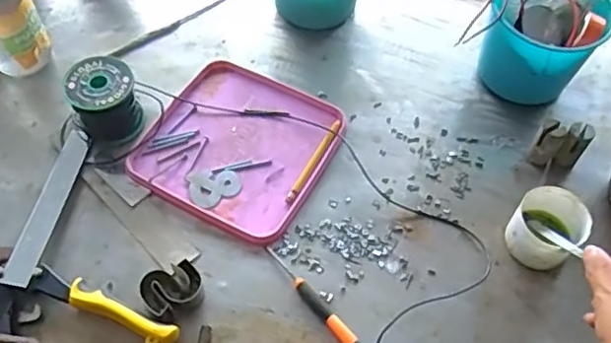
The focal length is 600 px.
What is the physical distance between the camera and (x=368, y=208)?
2.028ft

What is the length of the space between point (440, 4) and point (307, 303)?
0.447 meters

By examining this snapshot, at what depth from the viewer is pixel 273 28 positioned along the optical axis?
759mm

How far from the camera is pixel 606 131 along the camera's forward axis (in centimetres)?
67.8

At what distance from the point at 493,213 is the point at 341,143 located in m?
0.174

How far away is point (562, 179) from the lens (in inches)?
25.96

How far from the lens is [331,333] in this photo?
0.547m

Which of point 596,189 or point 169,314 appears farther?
point 596,189

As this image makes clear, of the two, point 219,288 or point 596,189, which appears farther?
point 596,189

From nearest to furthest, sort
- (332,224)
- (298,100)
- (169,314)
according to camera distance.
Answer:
(169,314)
(332,224)
(298,100)

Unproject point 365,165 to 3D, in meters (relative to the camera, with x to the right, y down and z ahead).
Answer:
(0.064, -0.007, 0.643)

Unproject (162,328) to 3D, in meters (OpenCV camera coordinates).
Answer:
(-0.123, 0.135, 0.519)

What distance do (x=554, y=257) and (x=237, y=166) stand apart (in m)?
0.327

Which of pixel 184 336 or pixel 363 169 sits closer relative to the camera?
pixel 184 336

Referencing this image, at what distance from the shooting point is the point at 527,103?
682mm

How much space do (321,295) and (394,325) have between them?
0.072 m

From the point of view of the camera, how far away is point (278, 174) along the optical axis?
633mm

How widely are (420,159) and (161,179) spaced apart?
0.277 metres

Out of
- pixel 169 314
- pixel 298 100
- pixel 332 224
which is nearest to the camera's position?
pixel 169 314

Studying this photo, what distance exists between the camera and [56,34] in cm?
72.4

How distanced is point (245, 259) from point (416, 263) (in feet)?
0.544

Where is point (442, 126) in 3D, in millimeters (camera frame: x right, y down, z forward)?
(155, -51, 680)

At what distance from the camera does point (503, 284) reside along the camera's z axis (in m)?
0.583
